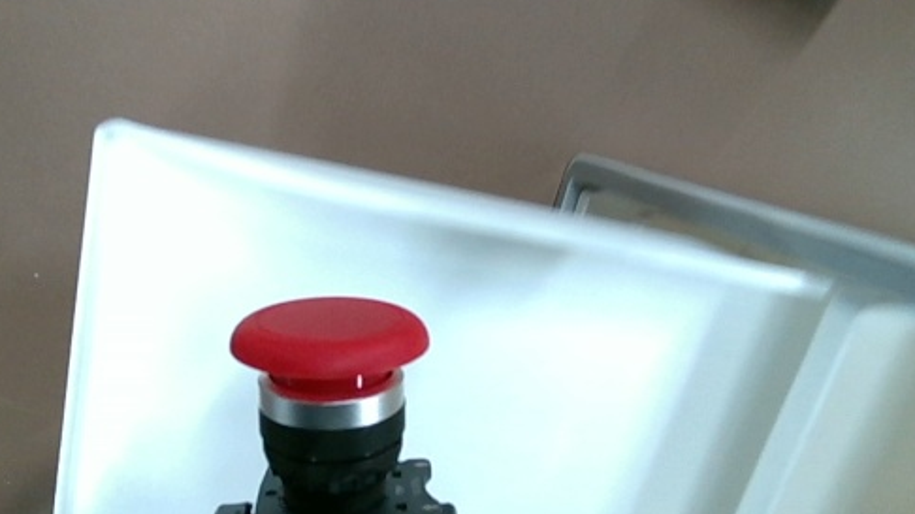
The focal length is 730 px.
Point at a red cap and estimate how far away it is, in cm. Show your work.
Pixel: (326, 349)
Endpoints: (230, 350), (426, 350)
Apparent size = 426 − 230 = 196 px
True size ≈ 4.0 cm
Depth = focal length × true size ÷ apparent size = 730 × 4.0 ÷ 196 = 14.9 cm
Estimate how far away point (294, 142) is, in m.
0.39
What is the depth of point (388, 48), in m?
0.38
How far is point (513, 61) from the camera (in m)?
0.39
